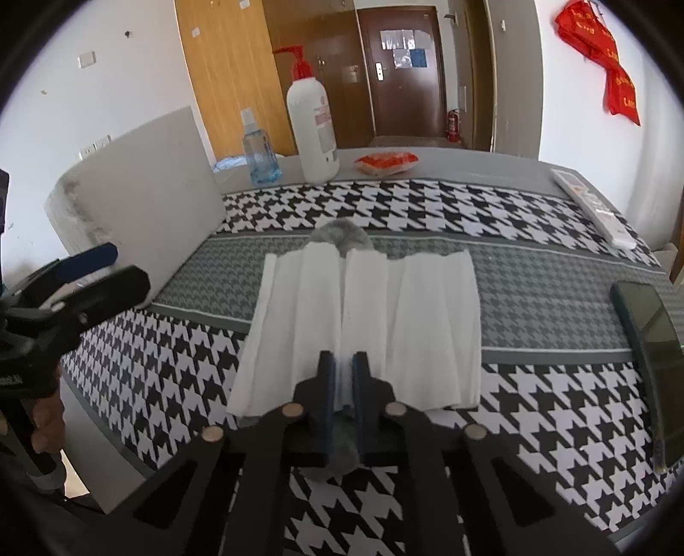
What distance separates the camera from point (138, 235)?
0.19 metres

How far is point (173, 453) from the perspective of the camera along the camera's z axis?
11.2 cm

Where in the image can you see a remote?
[594,210]

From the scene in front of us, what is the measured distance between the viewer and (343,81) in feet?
6.15

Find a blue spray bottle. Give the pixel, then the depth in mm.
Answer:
(258, 154), 349 mm

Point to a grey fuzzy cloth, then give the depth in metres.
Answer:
(342, 233), 0.202 metres

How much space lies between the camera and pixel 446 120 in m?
2.79

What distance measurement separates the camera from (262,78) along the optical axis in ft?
3.27

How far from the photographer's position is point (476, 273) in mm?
177

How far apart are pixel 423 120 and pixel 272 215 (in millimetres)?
3683

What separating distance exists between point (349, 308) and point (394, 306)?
2.8 centimetres

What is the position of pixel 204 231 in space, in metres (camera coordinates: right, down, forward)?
(-0.166, -0.072, 0.279)

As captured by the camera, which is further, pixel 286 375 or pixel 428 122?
pixel 428 122

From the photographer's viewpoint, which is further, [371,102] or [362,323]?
[371,102]

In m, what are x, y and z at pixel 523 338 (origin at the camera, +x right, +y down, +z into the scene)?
(0.112, 0.030, 0.133)

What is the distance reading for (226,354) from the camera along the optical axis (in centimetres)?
16.2

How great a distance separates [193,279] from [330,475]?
215 mm

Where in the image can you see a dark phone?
(650, 337)

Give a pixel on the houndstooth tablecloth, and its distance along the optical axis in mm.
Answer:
(427,205), 254 mm

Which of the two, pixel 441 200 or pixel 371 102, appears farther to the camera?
pixel 371 102

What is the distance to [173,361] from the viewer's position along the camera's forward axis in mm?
162

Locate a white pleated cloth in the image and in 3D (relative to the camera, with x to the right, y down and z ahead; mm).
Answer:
(384, 316), at (25, 15, 151)

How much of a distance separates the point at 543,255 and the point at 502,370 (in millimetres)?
128
